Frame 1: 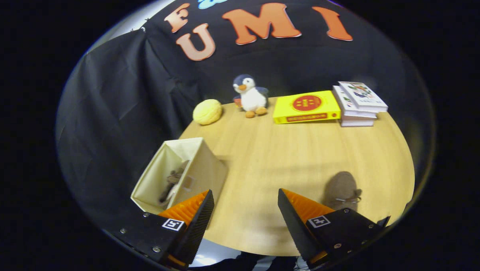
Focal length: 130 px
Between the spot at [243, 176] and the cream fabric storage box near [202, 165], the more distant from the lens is the spot at [243, 176].
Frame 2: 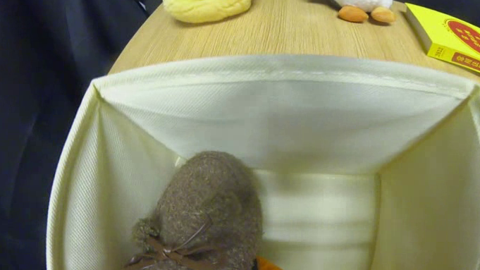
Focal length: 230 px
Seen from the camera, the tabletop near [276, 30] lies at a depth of 345mm.
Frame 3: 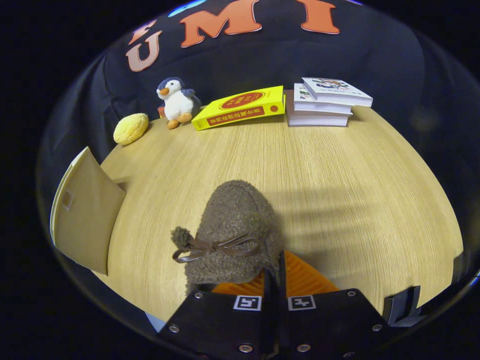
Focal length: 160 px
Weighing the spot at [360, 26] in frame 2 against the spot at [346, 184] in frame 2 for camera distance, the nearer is the spot at [346, 184] in frame 2.
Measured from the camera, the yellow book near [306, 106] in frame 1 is 445mm away.
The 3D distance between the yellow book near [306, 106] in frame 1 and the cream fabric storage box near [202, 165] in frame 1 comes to 431mm.
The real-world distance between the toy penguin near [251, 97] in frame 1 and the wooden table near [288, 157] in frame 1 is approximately 349mm.
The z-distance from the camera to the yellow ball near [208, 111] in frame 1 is 646mm.
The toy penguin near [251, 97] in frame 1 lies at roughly 566mm from the camera.
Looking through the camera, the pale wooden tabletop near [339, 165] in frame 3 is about 245mm away.
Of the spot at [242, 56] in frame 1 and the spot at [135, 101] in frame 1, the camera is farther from the spot at [135, 101] in frame 1.
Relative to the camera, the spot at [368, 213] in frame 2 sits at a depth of 186mm.
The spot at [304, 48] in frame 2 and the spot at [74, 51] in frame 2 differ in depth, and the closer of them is the spot at [304, 48] in frame 2.
